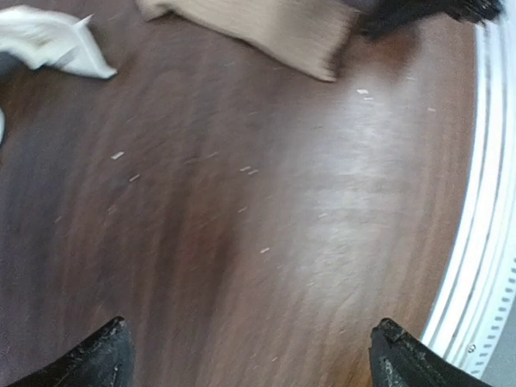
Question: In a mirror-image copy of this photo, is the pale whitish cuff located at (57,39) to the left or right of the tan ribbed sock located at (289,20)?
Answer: right

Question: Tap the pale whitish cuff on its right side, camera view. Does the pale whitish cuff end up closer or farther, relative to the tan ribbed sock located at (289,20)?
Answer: farther

